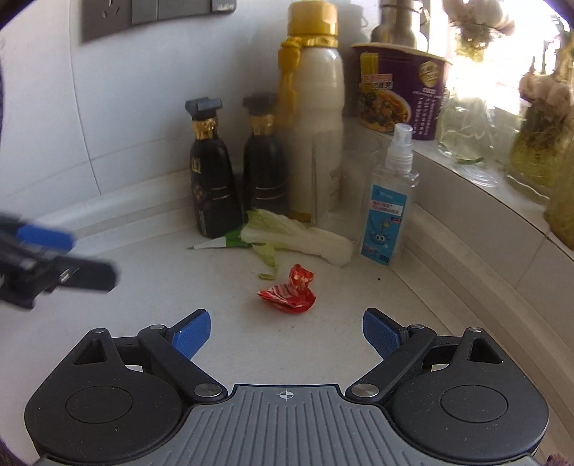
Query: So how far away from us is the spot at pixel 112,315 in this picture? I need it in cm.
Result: About 22.6 cm
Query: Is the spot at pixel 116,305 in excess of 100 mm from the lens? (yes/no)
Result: Yes
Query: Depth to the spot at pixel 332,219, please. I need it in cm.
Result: About 30.6 cm
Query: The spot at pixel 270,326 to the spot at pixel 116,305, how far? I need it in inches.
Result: About 6.7 in
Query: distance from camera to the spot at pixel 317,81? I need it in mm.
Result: About 225 mm
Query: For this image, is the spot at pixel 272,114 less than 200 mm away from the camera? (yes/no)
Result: No
